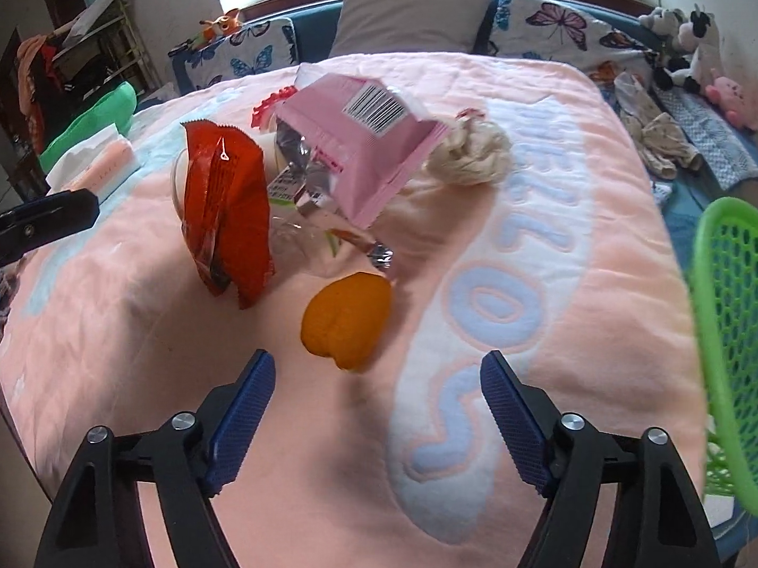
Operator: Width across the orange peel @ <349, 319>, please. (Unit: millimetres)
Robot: About 39 mm.
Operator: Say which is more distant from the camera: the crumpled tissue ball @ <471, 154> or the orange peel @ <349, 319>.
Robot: The crumpled tissue ball is more distant.
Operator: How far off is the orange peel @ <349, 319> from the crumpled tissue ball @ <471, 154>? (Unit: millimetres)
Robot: My estimate is 137 mm.
